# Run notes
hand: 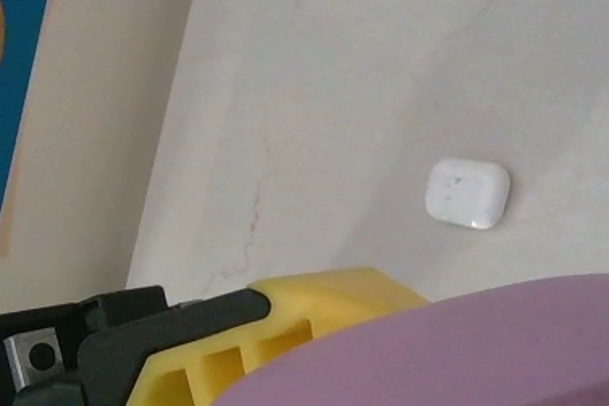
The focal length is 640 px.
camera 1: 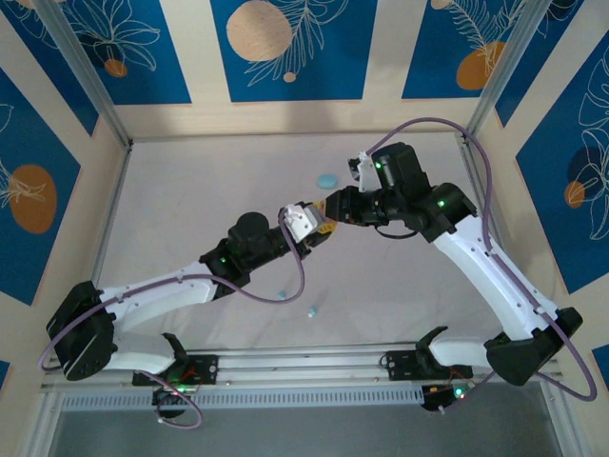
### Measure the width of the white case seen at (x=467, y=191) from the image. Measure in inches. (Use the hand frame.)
2.2 inches

